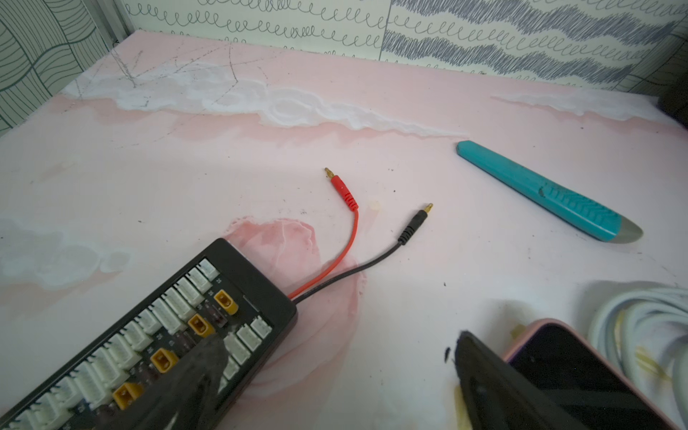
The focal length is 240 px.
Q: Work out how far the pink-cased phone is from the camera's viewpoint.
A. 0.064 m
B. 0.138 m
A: B. 0.138 m
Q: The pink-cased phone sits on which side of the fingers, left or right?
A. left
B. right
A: B. right
